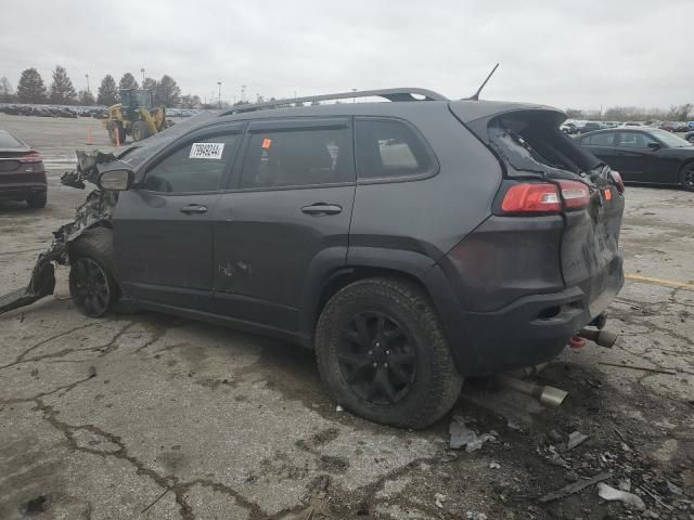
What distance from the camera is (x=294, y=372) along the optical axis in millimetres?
3684

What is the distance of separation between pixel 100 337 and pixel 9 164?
22.0ft

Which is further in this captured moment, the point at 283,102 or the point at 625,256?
the point at 625,256

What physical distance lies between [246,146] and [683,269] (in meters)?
5.17

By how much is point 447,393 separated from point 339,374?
0.65 meters

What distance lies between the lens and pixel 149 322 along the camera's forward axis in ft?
15.3

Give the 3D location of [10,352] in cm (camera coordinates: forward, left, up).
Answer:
(406, 248, -68)

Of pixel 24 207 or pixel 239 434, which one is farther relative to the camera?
pixel 24 207

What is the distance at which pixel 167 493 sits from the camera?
2.47 metres

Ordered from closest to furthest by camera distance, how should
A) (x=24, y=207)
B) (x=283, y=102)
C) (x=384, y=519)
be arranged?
(x=384, y=519), (x=283, y=102), (x=24, y=207)

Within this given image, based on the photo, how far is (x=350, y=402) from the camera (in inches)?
121

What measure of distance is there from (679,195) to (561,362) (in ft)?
35.4

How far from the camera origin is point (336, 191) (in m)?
3.07

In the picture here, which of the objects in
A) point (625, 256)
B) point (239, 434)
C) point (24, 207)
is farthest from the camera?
point (24, 207)

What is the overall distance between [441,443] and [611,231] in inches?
63.7

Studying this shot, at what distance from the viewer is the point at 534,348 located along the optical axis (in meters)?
2.61

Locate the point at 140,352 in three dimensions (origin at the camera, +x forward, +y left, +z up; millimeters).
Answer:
(4023, 1506, -676)

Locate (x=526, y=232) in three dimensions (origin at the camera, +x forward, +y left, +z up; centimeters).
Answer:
(252, -82, 13)

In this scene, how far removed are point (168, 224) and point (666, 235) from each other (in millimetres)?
7268

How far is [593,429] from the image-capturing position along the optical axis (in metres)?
2.95

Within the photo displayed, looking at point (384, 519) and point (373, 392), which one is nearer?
point (384, 519)

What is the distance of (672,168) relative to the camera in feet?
42.7

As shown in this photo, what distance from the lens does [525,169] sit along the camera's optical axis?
266 cm
